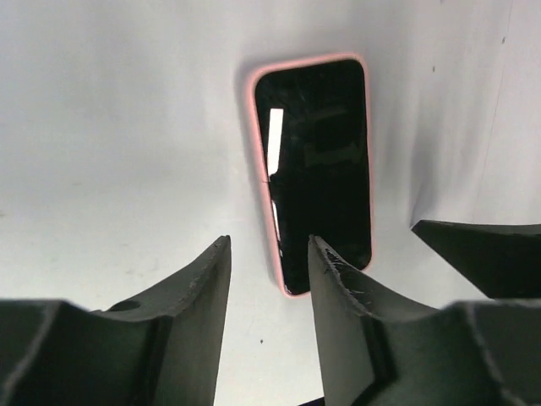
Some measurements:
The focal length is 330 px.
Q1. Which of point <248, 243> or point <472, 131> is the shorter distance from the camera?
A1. Point <248, 243>.

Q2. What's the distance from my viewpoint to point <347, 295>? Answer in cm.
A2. 8.3 cm.

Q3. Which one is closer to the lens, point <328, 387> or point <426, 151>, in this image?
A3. Point <328, 387>.

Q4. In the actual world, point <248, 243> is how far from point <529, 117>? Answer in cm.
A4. 25.6 cm.

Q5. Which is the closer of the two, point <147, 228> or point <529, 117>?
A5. Point <147, 228>.

